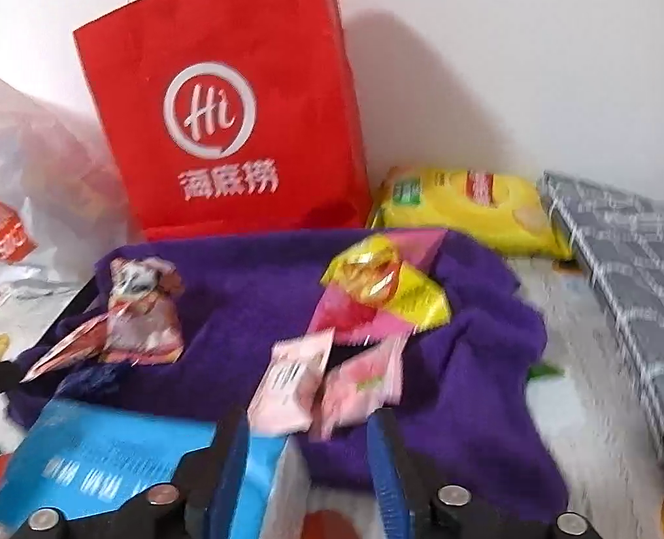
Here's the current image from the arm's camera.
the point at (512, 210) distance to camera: 33.9 centimeters
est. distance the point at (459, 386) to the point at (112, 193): 39.3 centimeters
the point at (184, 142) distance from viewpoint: 32.1 centimeters
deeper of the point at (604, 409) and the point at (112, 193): The point at (112, 193)
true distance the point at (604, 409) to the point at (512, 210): 19.9 centimeters
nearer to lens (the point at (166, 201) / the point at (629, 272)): The point at (629, 272)
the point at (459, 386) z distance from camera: 19.6 centimeters
